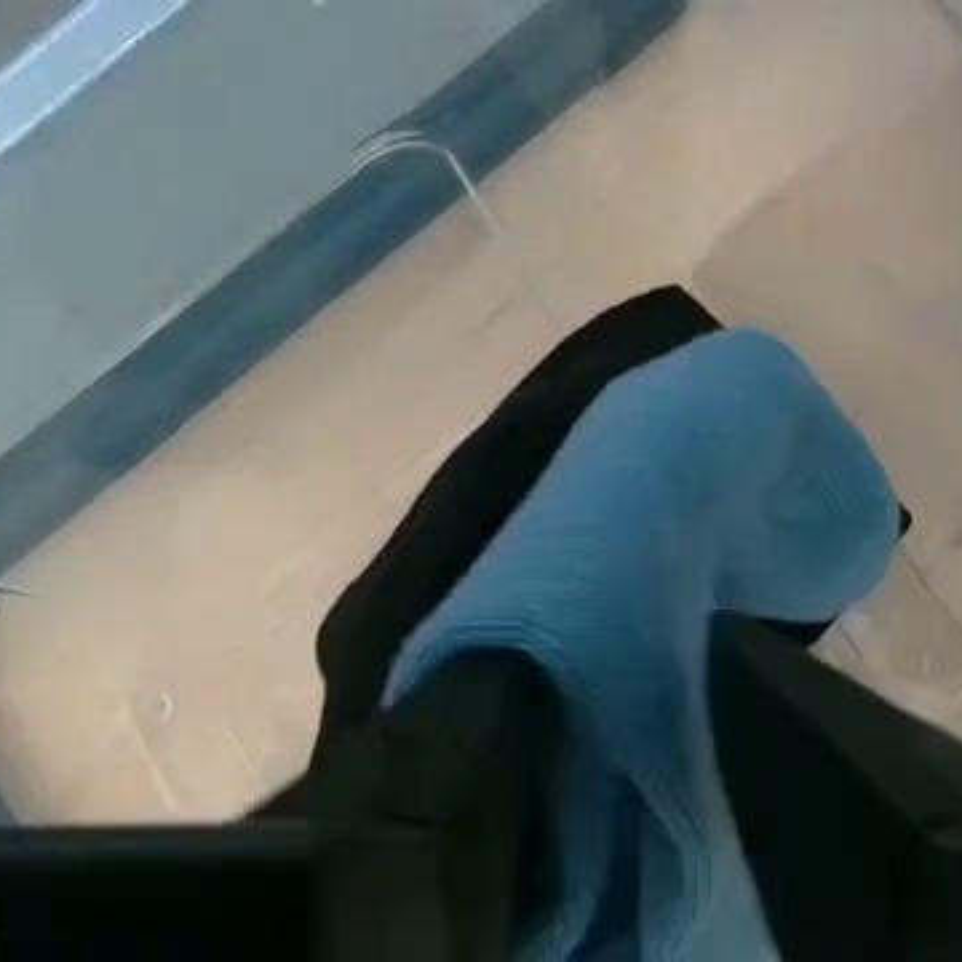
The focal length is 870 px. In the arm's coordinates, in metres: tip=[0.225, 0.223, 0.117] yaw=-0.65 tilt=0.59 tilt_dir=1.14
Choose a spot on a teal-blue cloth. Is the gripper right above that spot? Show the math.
Teal-blue cloth: pixel (696, 522)
Spot straight below the gripper: (607, 640)
Gap right in the image ≈ 0.011 m
Gap up in the image ≈ 0.013 m
Image right, in the arm's axes = (cos(yaw), sin(yaw)) = (cos(-0.65), sin(-0.65)) = (0.796, -0.605)
Image up, in the arm's axes = (-sin(yaw), cos(yaw)) = (0.605, 0.796)
Move = gap right × image right + gap up × image up = 0.011 × (0.796, -0.605) + 0.013 × (0.605, 0.796) = (0.017, 0.004) m
New position = tip + move = (0.225, 0.223) + (0.017, 0.004) = (0.242, 0.227) m
Length of the move = √(0.017² + 0.004²) = 0.017 m
Lined up (within 0.02 m)? 0.017 < 0.02, so yes
